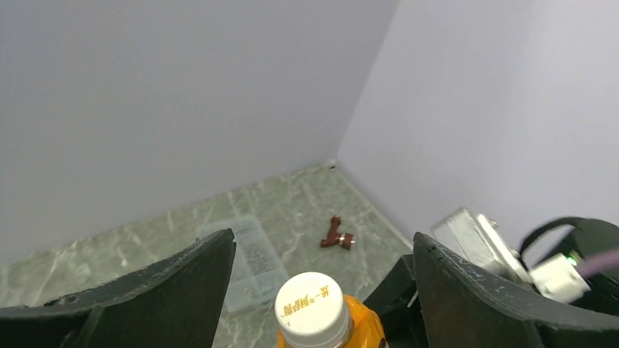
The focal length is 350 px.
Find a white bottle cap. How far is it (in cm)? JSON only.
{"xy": [313, 314], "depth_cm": 14.4}
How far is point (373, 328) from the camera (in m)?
0.173
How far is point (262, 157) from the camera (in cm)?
88.4
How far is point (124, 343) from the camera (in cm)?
7.2
